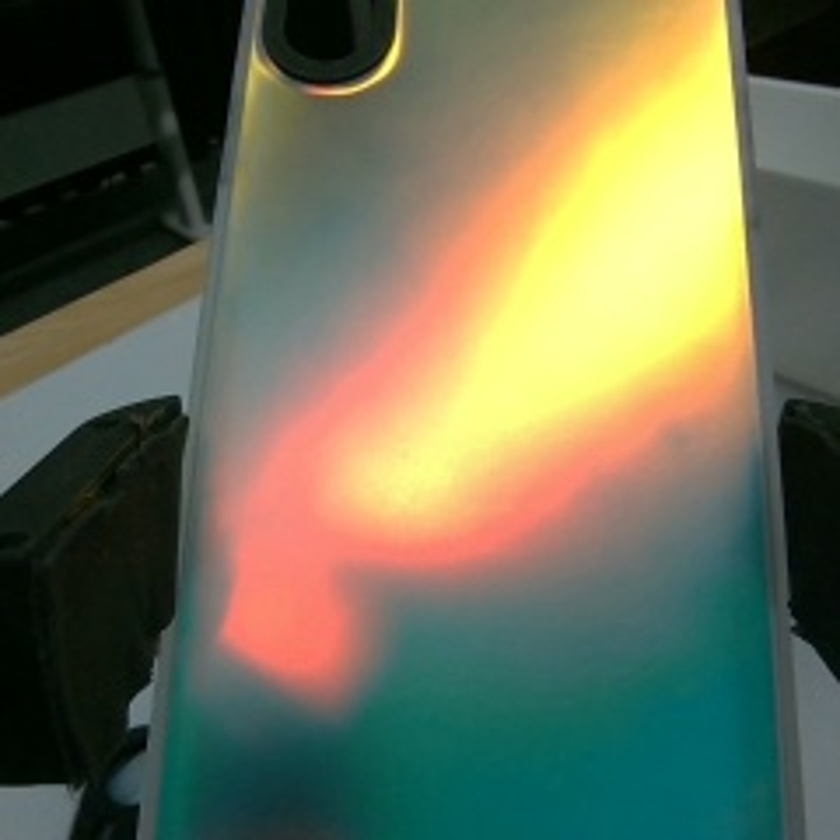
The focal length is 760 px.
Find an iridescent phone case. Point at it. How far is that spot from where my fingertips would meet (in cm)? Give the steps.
Where the fingertips would meet: pixel (470, 471), depth ≈ 11.4 cm
Iridescent phone case: pixel (474, 638), depth ≈ 8.3 cm
Ahead = object depth - fingertip depth = 8.3 - 11.4 = -3.1 cm
Right of the fingertips ≈ -0.2 cm
Down from the fingertips ≈ 1.6 cm
Distance = √(ahead² + right² + down²) = √((-3.1)² + (-0.2)² + 1.6²) = 3.5 cm
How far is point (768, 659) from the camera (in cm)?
8.1
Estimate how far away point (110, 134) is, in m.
1.67
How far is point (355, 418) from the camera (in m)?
0.09
